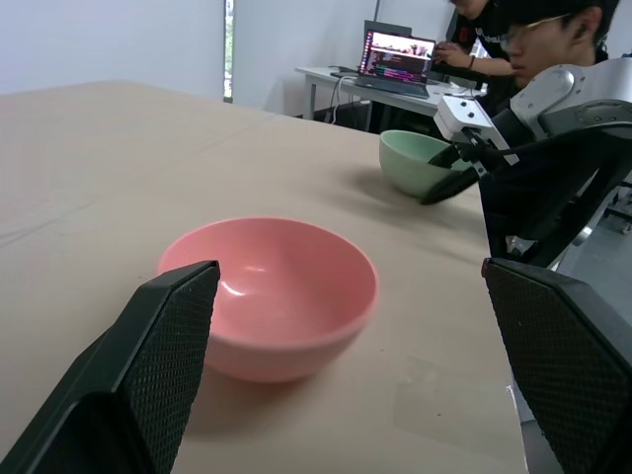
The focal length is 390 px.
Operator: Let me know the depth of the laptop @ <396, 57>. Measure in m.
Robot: approximately 1.584 metres
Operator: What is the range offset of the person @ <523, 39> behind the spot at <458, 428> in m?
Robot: approximately 0.606 metres
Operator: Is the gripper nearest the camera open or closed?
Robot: It is open.
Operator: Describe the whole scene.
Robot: A pink bowl sits on a beige tabletop between the dark fingers of the nearest gripper. Farther back, another robot arm's gripper is at a pale green bowl near the table's edge. People and a desk with an open laptop are in the background.
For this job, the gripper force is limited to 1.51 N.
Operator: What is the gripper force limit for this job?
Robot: The gripper force limit is 1.51 N.
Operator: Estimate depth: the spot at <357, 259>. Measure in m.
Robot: approximately 0.258 metres
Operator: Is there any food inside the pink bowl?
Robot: No, the pink bowl is empty.
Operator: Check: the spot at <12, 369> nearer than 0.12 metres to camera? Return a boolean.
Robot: false
